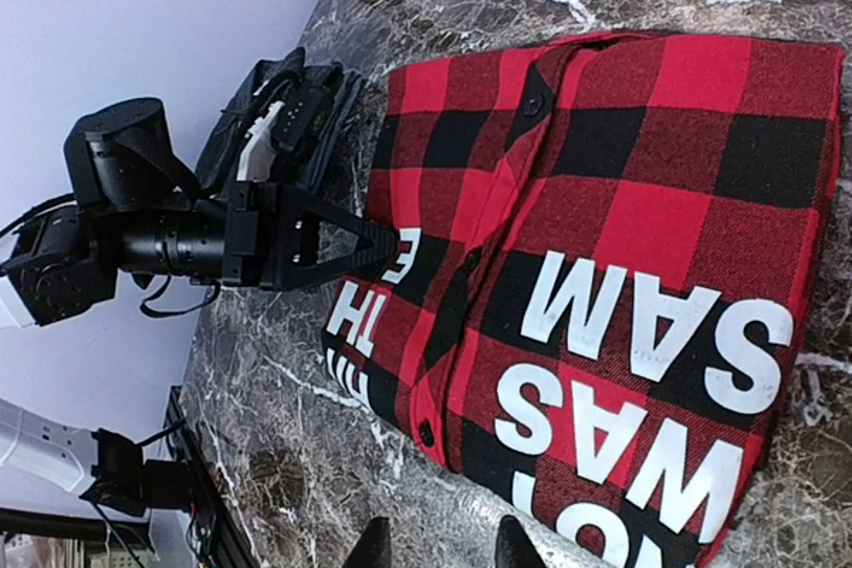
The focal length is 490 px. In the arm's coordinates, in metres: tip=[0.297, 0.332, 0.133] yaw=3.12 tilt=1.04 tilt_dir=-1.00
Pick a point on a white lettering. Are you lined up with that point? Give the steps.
White lettering: pixel (714, 480)
Spot straight below the gripper: (620, 497)
Error right in the picture: about 0.036 m
Error up in the picture: about 0.004 m
Picture right, in the arm's axes = (cos(yaw), sin(yaw)) = (cos(3.12), sin(3.12)) = (-1.000, 0.022)
Picture up, in the arm's axes = (-sin(yaw), cos(yaw)) = (-0.022, -1.000)
Move = error right * picture right + error up * picture up = 0.036 * (-1.000, 0.022) + 0.004 * (-0.022, -1.000) = (-0.036, -0.003) m
Goal = tip + move = (0.297, 0.332) + (-0.036, -0.003) = (0.261, 0.329) m
Length of the move = sqrt((-0.036)^2 + (-0.003)^2) = 0.036 m
Lined up (within 0.02 m)? 0.036 >= 0.02, so no
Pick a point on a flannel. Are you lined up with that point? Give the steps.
Flannel: pixel (604, 202)
Spot straight below the gripper: (620, 497)
Error right in the picture: about 0.008 m (measured in the arm's xy plane; from this camera angle, the point appears left of the landing spot)
Error up in the picture: about 0.113 m
Picture right, in the arm's axes = (cos(yaw), sin(yaw)) = (cos(3.12), sin(3.12)) = (-1.000, 0.022)
Picture up, in the arm's axes = (-sin(yaw), cos(yaw)) = (-0.022, -1.000)
Move = error right * picture right + error up * picture up = 0.008 * (-1.000, 0.022) + 0.113 * (-0.022, -1.000) = (-0.010, -0.113) m
Goal = tip + move = (0.297, 0.332) + (-0.010, -0.113) = (0.287, 0.219) m
Length of the move = sqrt((-0.010)^2 + (-0.113)^2) = 0.113 m
Lined up (within 0.02 m)? 0.113 >= 0.02, so no
